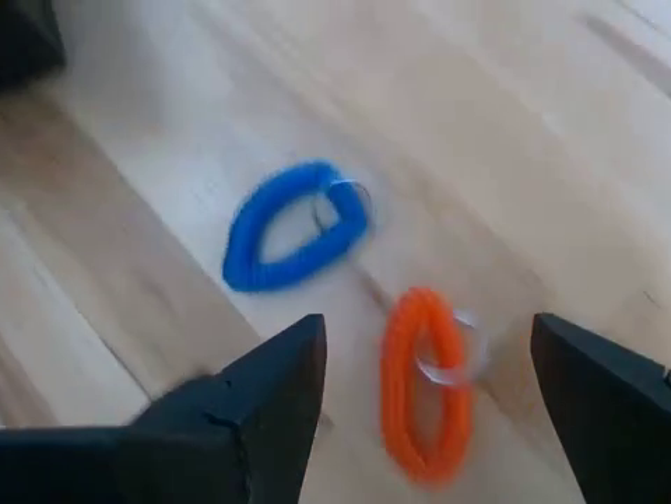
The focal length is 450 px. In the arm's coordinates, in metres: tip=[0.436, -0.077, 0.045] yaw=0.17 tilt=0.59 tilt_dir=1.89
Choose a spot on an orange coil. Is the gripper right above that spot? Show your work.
Orange coil: at (421, 319)
Going straight down, the gripper lands at: (440, 335)
Offset right in the image ≈ -0.006 m
Offset up in the image ≈ 0.005 m
Image right, in the arm's axes = (cos(yaw), sin(yaw)) = (cos(0.17), sin(0.17)) = (0.986, 0.169)
Image up, in the arm's axes = (-sin(yaw), cos(yaw)) = (-0.169, 0.986)
Move = offset right · image right + offset up · image up = -0.006 · (0.986, 0.169) + 0.005 · (-0.169, 0.986) = (-0.007, 0.004) m
New position = tip + move = (0.436, -0.077) + (-0.007, 0.004) = (0.429, -0.073) m
Distance to move = √((-0.007)² + 0.004²) = 0.008 m
Lined up (within 0.02 m)? 0.008 < 0.02, so yes
